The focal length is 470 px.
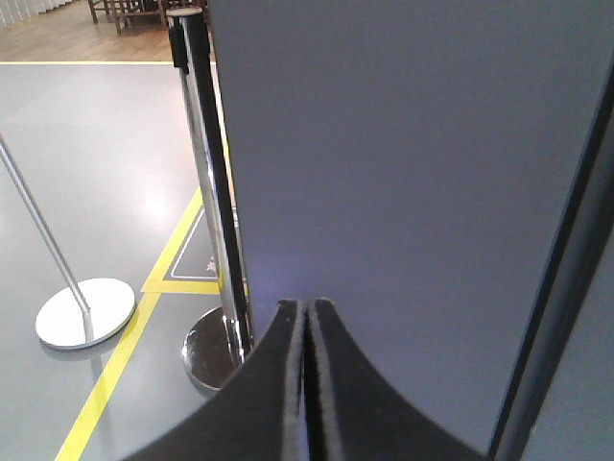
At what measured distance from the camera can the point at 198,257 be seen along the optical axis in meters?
1.662

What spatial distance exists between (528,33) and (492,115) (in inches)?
3.13

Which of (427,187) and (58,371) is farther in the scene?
(58,371)

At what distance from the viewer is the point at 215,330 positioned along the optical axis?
132.9cm

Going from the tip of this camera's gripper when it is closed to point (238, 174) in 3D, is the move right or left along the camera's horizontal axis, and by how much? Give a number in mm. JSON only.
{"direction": "left", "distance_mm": 78}

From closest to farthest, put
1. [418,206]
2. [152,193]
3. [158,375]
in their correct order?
1. [418,206]
2. [158,375]
3. [152,193]

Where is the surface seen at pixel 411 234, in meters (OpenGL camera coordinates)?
(0.122, -0.024, -0.560)

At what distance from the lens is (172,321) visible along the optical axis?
56.04 inches

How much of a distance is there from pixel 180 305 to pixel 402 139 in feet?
3.792

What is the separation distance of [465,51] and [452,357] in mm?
428

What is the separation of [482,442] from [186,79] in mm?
808

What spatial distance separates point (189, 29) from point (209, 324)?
833 millimetres

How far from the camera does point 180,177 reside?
2155 mm

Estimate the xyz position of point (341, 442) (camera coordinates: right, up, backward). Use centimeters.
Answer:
(0.4, -3.0, -6.2)

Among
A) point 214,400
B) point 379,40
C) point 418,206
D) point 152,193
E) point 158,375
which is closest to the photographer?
point 214,400

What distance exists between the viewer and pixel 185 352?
1.277m

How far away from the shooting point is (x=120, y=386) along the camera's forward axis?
1.244 metres

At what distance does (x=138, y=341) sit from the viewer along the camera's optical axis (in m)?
1.369

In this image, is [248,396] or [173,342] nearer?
[248,396]

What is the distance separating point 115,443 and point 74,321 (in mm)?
424

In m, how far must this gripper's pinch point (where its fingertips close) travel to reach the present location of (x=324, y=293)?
0.509

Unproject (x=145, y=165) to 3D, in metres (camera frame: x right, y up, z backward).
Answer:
(-0.773, 0.231, -2.258)

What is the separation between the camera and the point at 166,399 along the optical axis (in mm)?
1207

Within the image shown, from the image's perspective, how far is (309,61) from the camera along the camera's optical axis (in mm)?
455

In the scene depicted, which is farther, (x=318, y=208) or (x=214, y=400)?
(x=318, y=208)

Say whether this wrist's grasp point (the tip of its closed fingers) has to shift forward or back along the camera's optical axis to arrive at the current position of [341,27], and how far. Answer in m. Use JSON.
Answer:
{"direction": "forward", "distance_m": 0.315}

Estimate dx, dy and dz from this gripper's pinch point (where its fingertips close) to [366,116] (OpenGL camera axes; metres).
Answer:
(0.060, 0.129, -0.362)
